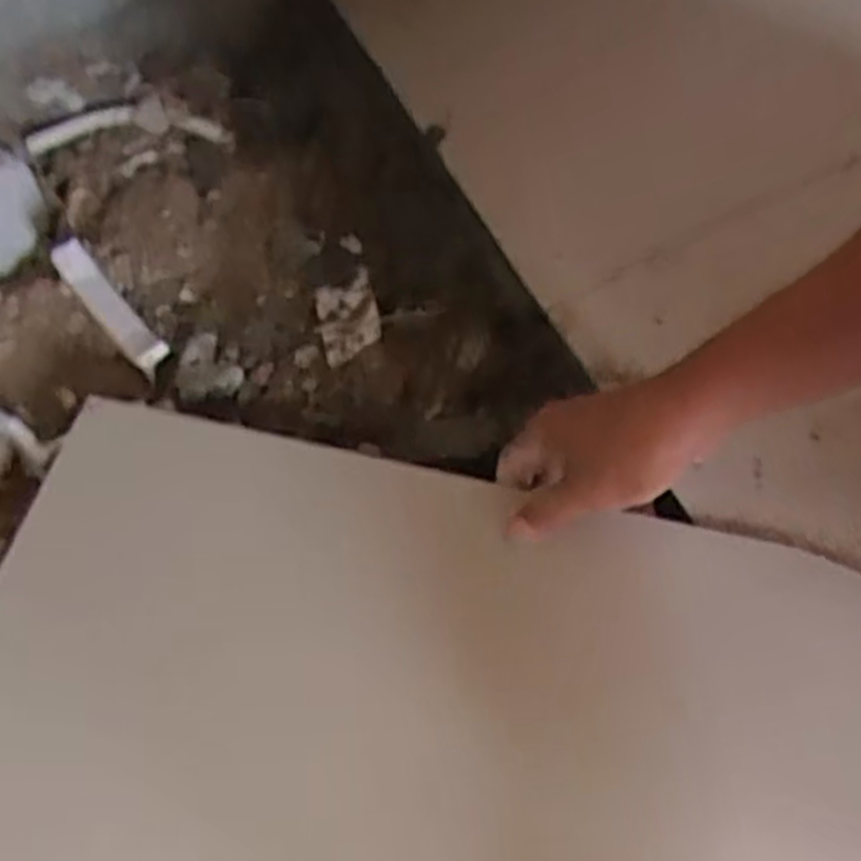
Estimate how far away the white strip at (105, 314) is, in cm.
60.5
